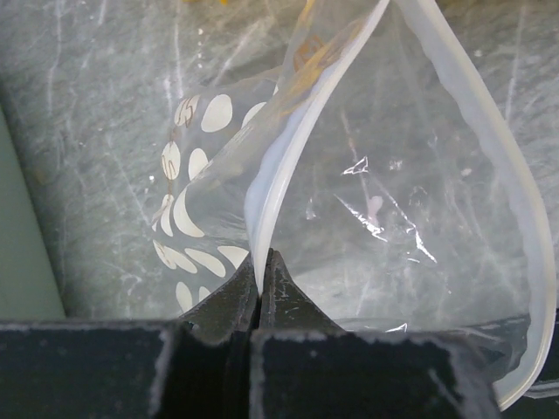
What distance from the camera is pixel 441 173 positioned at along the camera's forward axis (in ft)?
1.079

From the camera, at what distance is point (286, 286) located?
103 millimetres

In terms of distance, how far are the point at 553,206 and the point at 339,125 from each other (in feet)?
0.620

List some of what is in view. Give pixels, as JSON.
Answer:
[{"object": "zipper", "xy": [525, 218]}]

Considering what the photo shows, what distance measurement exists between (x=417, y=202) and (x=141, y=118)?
0.888 feet

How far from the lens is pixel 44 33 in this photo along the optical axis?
14.58 inches

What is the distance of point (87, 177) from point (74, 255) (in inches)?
3.37

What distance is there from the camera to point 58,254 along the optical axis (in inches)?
15.87

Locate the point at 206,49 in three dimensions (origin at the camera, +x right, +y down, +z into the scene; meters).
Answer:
(-0.066, -0.145, 0.342)

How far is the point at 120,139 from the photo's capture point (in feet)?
1.215

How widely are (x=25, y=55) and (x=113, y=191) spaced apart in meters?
0.163

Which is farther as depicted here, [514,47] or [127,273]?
[127,273]

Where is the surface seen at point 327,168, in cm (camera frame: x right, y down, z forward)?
(4.3, -3.7, 34.1)

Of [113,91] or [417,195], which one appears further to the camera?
[113,91]

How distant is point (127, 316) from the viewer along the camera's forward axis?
1.304 ft

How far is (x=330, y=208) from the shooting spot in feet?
1.129

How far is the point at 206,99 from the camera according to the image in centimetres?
34.1

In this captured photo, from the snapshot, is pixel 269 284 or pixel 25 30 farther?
pixel 25 30
